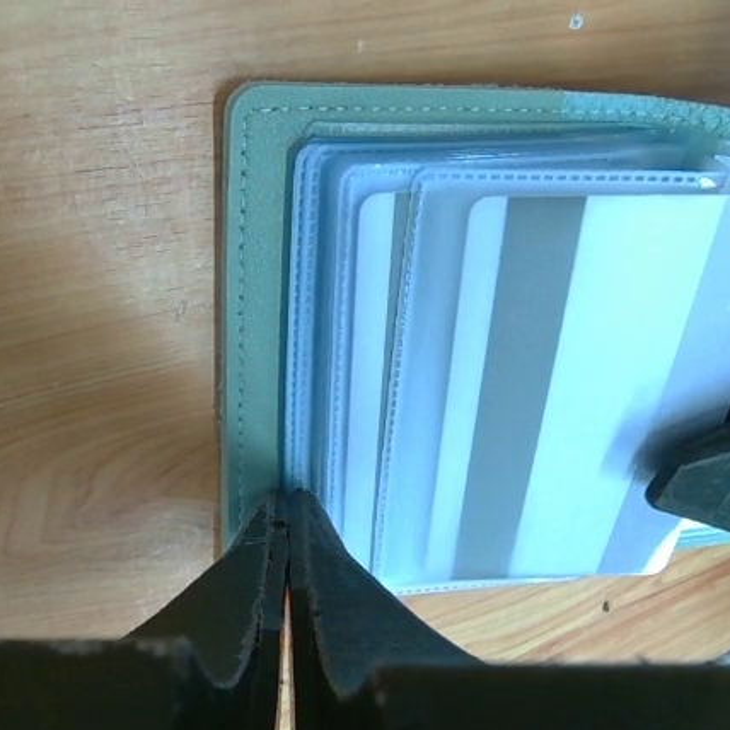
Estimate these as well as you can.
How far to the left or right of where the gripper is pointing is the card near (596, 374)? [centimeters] 5.7 right
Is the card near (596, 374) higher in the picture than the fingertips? yes
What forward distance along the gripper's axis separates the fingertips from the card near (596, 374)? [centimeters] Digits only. 1.0
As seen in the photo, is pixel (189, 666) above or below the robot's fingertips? below
